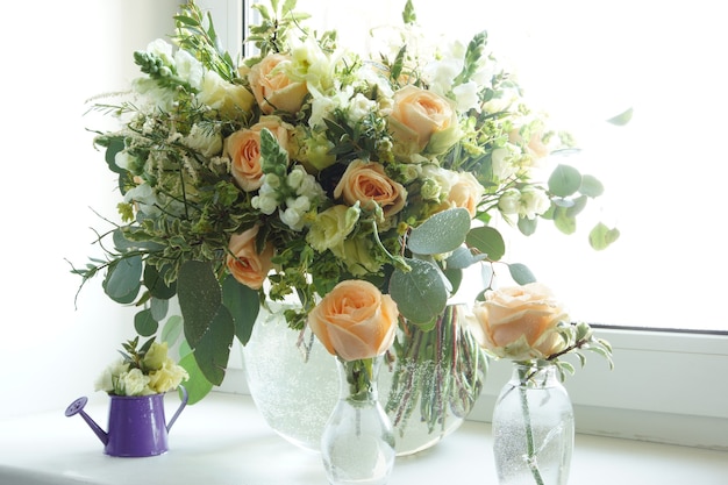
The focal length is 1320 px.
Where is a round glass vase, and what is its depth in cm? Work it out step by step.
Pixel: (405, 379)
Edge pixels: (247, 379), (484, 379)
Apparent size = 484 - 247 = 237 px
Physical size ~ 20.1 cm
Distance from the camera = focal length * physical size / apparent size = 1320 * 20.1 / 237 = 111.9 cm
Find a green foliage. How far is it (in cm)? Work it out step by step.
Pixel: (419, 291)
Edge pixels: (411, 259), (427, 322)
Apparent size = sqrt((427 - 411)**2 + (322 - 259)**2) = 65 px
Physical size ~ 4.7 cm
Distance from the camera = focal length * physical size / apparent size = 1320 * 4.7 / 65 = 95.4 cm
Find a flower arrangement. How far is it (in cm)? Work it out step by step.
Pixel: (142, 371)
Edge pixels: (98, 378), (182, 366)
Apparent size = sqrt((182 - 98)**2 + (378 - 366)**2) = 85 px
Physical size ~ 7.5 cm
Distance from the camera = focal length * physical size / apparent size = 1320 * 7.5 / 85 = 116.5 cm
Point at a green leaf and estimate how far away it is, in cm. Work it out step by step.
Pixel: (198, 298)
Edge pixels: (195, 347), (198, 261)
Apparent size = sqrt((198 - 195)**2 + (347 - 261)**2) = 86 px
Physical size ~ 6.3 cm
Distance from the camera = focal length * physical size / apparent size = 1320 * 6.3 / 86 = 96.7 cm
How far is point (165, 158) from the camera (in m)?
0.972
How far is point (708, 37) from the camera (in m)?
1.217
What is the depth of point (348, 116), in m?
0.959
